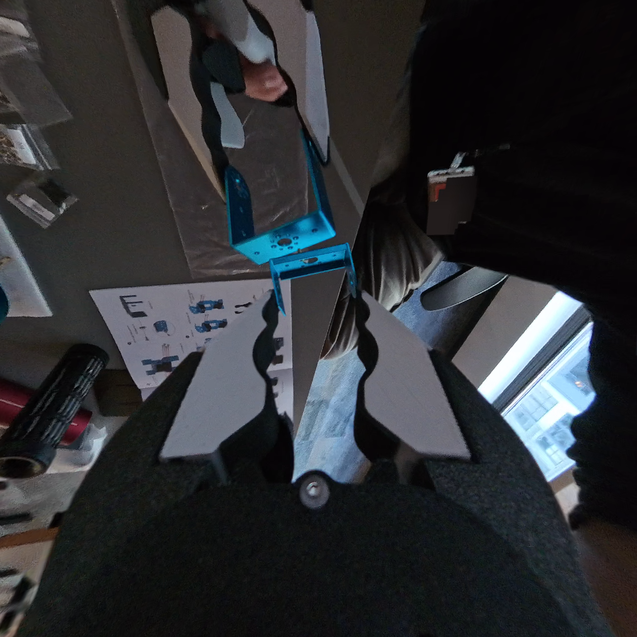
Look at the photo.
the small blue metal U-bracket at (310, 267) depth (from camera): 156mm
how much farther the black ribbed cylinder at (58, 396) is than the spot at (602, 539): 184mm
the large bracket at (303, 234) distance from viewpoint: 139mm
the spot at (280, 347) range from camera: 519mm
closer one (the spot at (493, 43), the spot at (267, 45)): the spot at (267, 45)
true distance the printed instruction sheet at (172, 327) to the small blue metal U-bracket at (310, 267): 374mm
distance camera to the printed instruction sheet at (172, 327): 443mm
